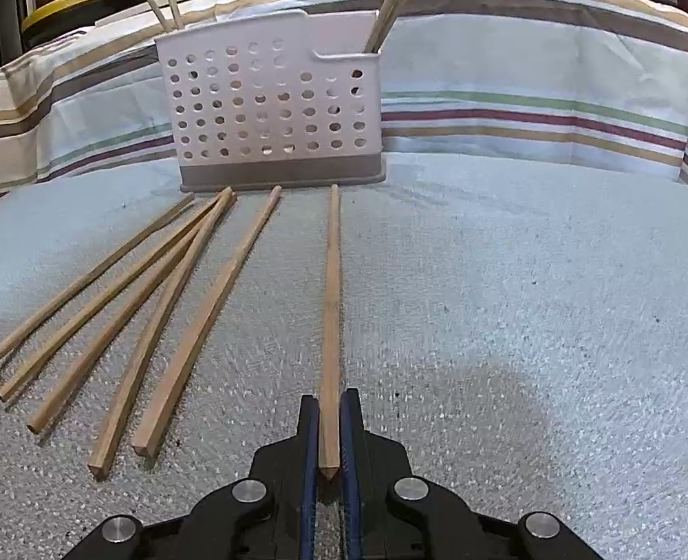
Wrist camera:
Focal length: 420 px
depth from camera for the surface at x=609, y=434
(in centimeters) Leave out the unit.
11.5

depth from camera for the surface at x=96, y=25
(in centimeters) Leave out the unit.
57.1

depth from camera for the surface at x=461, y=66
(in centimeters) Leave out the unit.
44.4

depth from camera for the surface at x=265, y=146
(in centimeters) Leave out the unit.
33.5

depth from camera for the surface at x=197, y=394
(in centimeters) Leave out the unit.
14.6

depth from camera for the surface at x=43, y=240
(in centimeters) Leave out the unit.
30.2

